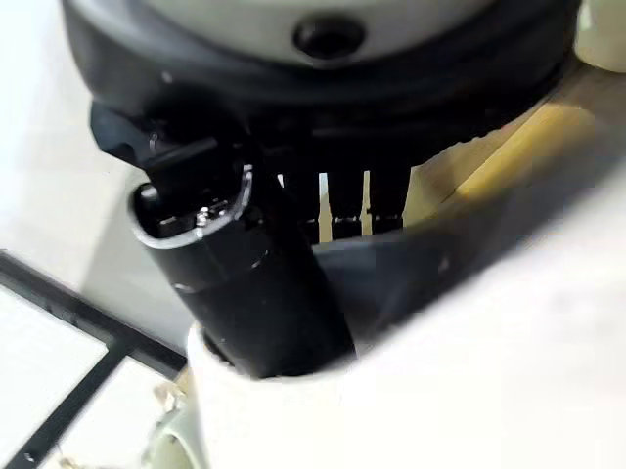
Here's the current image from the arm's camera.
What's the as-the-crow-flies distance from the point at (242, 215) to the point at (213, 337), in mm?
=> around 31 mm
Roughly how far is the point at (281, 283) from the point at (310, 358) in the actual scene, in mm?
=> around 22 mm
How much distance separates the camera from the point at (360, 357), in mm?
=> around 74 mm
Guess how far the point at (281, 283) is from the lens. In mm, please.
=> around 59 mm
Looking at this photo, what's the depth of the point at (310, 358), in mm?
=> around 69 mm
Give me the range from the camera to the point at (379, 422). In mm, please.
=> around 61 mm
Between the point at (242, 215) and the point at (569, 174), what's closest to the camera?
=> the point at (242, 215)
